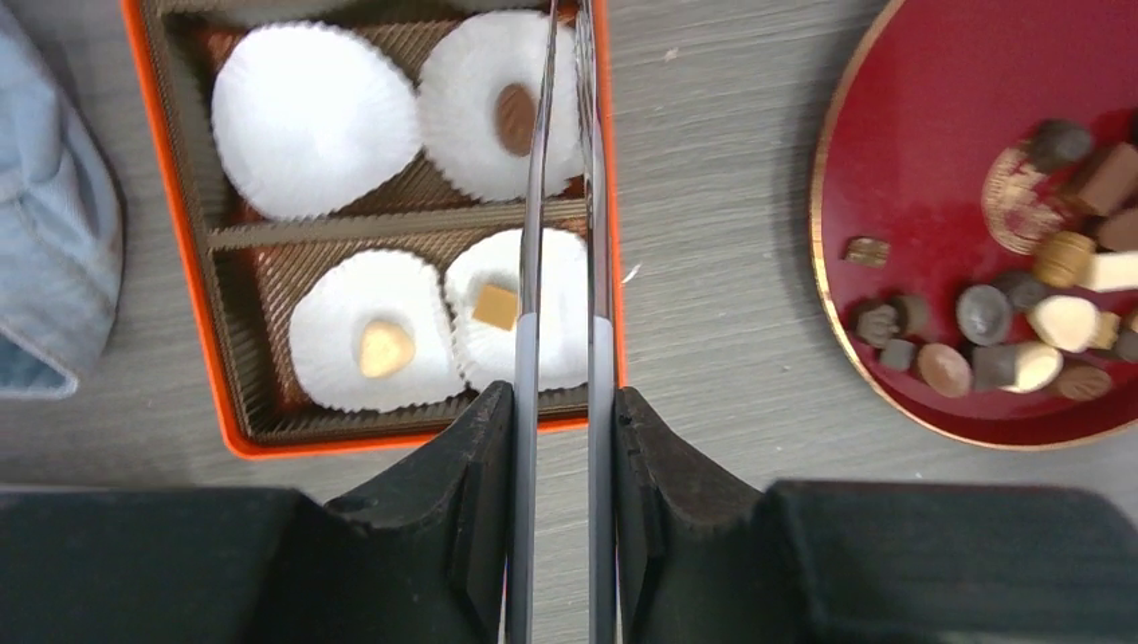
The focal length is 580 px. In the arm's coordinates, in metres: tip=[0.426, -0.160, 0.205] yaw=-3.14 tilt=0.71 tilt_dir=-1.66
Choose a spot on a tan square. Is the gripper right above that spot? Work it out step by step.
Tan square: pixel (495, 307)
Going straight down, the gripper lands at: (538, 302)
Offset right in the image ≈ -0.023 m
Offset up in the image ≈ -0.001 m
Image right, in the arm's axes = (cos(yaw), sin(yaw)) = (cos(-3.14), sin(-3.14)) = (-1.000, -0.002)
Image up, in the arm's axes = (-sin(yaw), cos(yaw)) = (0.002, -1.000)
Move = offset right × image right + offset up × image up = -0.023 × (-1.000, -0.002) + (-0.001) × (0.002, -1.000) = (0.023, 0.001) m
Target = tip + move = (0.426, -0.160) + (0.023, 0.001) = (0.449, -0.159) m
Length of the move = √(0.023² + 0.001²) = 0.023 m
Lined up (within 0.02 m)? 0.023 ≥ 0.02, so no
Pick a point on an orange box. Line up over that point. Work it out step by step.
Orange box: pixel (231, 244)
Going straight down, the gripper lands at: (538, 302)
Offset right in the image ≈ -0.146 m
Offset up in the image ≈ 0.034 m
Image right, in the arm's axes = (cos(yaw), sin(yaw)) = (cos(-3.14), sin(-3.14)) = (-1.000, -0.002)
Image up, in the arm's axes = (-sin(yaw), cos(yaw)) = (0.002, -1.000)
Move = offset right × image right + offset up × image up = -0.146 × (-1.000, -0.002) + 0.034 × (0.002, -1.000) = (0.146, -0.034) m
Target = tip + move = (0.426, -0.160) + (0.146, -0.034) = (0.572, -0.194) m
Length of the move = √(0.146² + (-0.034)²) = 0.150 m
Lined up before moving (within 0.02 m)? 0.150 ≥ 0.02, so no
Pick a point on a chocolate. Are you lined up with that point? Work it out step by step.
Chocolate: pixel (985, 314)
Going straight down, the gripper lands at: (538, 302)
Offset right in the image ≈ 0.258 m
Offset up in the image ≈ -0.007 m
Image right, in the arm's axes = (cos(yaw), sin(yaw)) = (cos(-3.14), sin(-3.14)) = (-1.000, -0.002)
Image up, in the arm's axes = (-sin(yaw), cos(yaw)) = (0.002, -1.000)
Move = offset right × image right + offset up × image up = 0.258 × (-1.000, -0.002) + (-0.007) × (0.002, -1.000) = (-0.258, 0.006) m
Target = tip + move = (0.426, -0.160) + (-0.258, 0.006) = (0.168, -0.154) m
Length of the move = √((-0.258)² + 0.006²) = 0.258 m
Lined up (within 0.02 m)? 0.258 ≥ 0.02, so no
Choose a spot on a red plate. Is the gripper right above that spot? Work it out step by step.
Red plate: pixel (969, 67)
Going straight down, the gripper lands at: (538, 302)
Offset right in the image ≈ 0.242 m
Offset up in the image ≈ 0.131 m
Image right, in the arm's axes = (cos(yaw), sin(yaw)) = (cos(-3.14), sin(-3.14)) = (-1.000, -0.002)
Image up, in the arm's axes = (-sin(yaw), cos(yaw)) = (0.002, -1.000)
Move = offset right × image right + offset up × image up = 0.242 × (-1.000, -0.002) + 0.131 × (0.002, -1.000) = (-0.242, -0.131) m
Target = tip + move = (0.426, -0.160) + (-0.242, -0.131) = (0.184, -0.291) m
Length of the move = √((-0.242)² + (-0.131)²) = 0.275 m
Lined up (within 0.02 m)? 0.275 ≥ 0.02, so no
